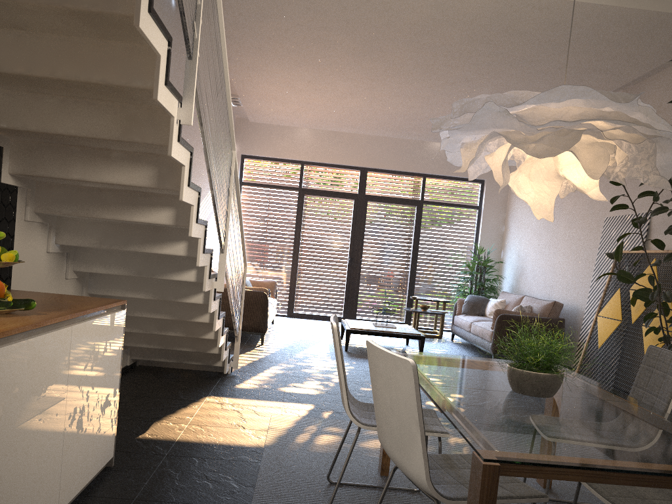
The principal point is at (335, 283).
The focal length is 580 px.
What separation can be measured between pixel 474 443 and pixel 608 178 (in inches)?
62.2

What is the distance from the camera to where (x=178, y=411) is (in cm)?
418

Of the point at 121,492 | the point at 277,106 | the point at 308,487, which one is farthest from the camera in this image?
the point at 277,106

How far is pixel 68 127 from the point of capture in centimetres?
259

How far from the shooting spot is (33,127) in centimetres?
258

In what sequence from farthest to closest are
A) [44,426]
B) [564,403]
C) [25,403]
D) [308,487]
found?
[308,487], [564,403], [44,426], [25,403]

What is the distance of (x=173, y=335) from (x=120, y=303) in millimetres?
1801

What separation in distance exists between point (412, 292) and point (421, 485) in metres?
9.11

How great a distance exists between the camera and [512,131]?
2.25 metres

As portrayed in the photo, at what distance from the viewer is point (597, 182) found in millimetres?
2369

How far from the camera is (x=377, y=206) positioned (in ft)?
35.8

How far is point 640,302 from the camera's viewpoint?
19.4 ft

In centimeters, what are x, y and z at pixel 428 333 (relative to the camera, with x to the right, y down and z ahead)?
(167, 88, 1046)

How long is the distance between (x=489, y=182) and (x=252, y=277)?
4760 mm

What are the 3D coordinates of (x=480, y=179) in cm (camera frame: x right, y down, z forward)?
(271, -195, 1087)

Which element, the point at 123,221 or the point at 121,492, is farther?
the point at 123,221

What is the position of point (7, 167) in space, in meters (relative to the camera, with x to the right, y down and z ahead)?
(-1.62, -0.58, 2.86)

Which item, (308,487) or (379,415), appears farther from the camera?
(308,487)

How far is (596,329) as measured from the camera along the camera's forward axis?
6.60m

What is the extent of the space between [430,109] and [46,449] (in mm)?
7226

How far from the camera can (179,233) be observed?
3.51 metres

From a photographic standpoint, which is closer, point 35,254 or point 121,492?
point 121,492

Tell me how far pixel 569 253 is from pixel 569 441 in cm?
680
